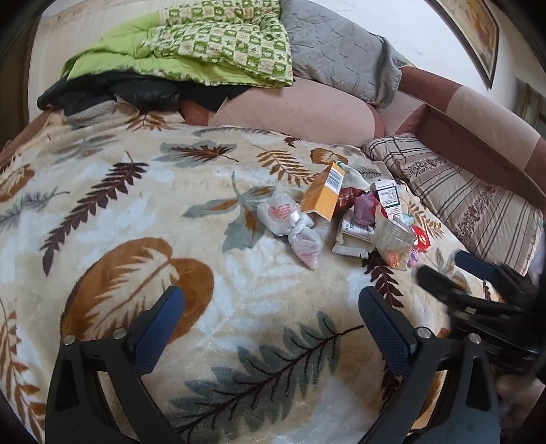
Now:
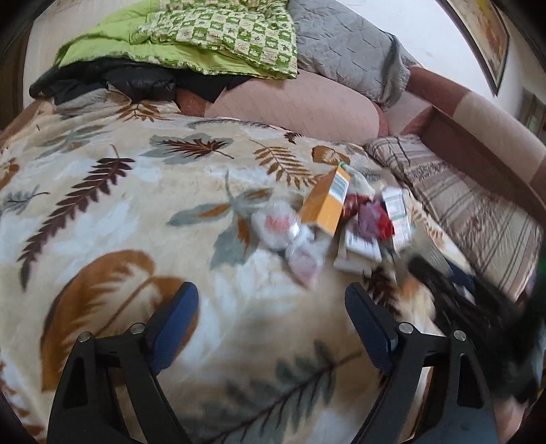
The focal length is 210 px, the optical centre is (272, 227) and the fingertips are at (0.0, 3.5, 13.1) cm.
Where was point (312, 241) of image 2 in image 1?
[311, 227]
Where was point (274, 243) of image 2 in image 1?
[278, 229]
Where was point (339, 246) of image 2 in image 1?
[337, 233]
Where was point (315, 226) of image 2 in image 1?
[313, 213]
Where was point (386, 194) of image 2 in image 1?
[379, 185]
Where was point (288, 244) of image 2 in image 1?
[290, 230]
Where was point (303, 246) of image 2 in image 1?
[304, 231]
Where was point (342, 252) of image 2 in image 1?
[339, 236]
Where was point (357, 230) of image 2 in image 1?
[354, 220]
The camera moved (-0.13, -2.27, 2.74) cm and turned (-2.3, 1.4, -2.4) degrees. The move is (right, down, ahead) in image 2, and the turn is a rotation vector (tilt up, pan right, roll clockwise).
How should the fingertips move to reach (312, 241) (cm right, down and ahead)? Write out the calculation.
Match in image 1: (311, 227)
Lens distortion: small
With the camera's turn undone = (311, 227) rotated by (2.3, -1.4, 2.4) degrees = (306, 220)
Parallax in y = 220 - 241 = -21 px
Pixels from centre = 220 - 227 = -7 px
Depth = (focal length × move down - pixels from centre × move ahead) / parallax = (210 × (-2.27) - (-7) × 2.74) / (-21) = (-476.7 - (-19.18)) / (-21) = -457.52 / (-21) = 21.8 cm
Right of the camera ≈ 4.2 cm
Down from the camera ≈ 1.6 cm
Offset = (right, down, depth) - fingertips = (4.2, 1.6, 21.8) - (0.0, 3.5, 13.1) = (4.2, -1.9, 8.7) cm
If I closed now, would that point be between the fingertips? no
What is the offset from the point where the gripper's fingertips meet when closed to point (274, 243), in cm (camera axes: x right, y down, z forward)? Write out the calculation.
Match in image 1: (278, 229)
Lens distortion: small
With the camera's turn undone = (278, 229) rotated by (2.3, -1.4, 2.4) degrees = (273, 221)
Parallax in y = 221 - 243 = -22 px
Pixels from centre = 221 - 227 = -6 px
Depth = (focal length × move down - pixels from centre × move ahead) / parallax = (210 × (-2.27) - (-6) × 2.74) / (-22) = (-476.7 - (-16.44)) / (-22) = -460.26 / (-22) = 20.9 cm
Right of the camera = (x - centre x) × depth / focal length = (274 - 272) × 20.9 / 210 = 0.2 cm
Down from the camera = (y - centre y) × depth / focal length = (243 - 227) × 20.9 / 210 = 1.6 cm
Offset = (right, down, depth) - fingertips = (0.2, 1.6, 20.9) - (0.0, 3.5, 13.1) = (0.2, -1.9, 7.8) cm
If I closed now, would that point be between the fingertips? no
